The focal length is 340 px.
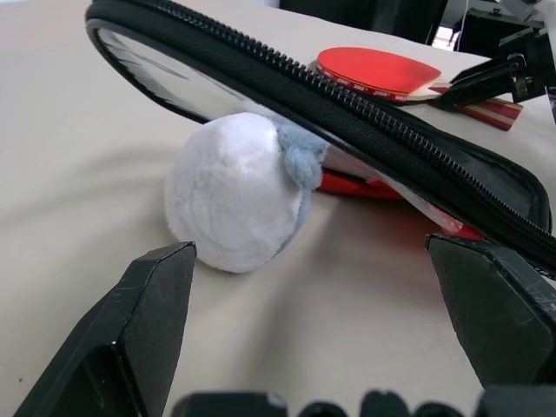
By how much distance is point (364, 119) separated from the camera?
93 mm

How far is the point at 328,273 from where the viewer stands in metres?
0.17

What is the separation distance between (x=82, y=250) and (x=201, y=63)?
120mm

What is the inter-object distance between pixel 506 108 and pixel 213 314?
1.172 feet

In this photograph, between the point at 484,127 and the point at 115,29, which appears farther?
the point at 484,127

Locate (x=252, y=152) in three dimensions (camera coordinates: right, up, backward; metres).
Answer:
(-0.009, 0.021, -0.126)

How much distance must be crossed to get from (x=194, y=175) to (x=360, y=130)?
68 millimetres

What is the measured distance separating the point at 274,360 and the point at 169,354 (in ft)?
0.21

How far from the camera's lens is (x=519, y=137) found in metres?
0.34

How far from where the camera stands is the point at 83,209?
184 millimetres

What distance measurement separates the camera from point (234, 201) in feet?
0.42

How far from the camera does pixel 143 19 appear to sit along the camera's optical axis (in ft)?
0.29

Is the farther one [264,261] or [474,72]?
[474,72]

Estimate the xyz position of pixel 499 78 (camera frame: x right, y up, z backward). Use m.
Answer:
(0.206, 0.123, -0.314)

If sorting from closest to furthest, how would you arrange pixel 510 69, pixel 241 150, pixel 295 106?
pixel 295 106
pixel 241 150
pixel 510 69

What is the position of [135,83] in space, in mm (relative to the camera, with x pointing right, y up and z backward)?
(-61, 54, -145)

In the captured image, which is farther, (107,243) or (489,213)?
(107,243)

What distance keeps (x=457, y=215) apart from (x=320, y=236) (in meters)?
0.09

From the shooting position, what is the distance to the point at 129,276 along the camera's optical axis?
7.3 centimetres

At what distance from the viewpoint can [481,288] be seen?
0.08 m

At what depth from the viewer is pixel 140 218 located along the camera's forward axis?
0.597 feet

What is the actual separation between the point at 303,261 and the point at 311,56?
361mm

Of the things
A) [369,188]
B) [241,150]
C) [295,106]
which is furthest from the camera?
[369,188]
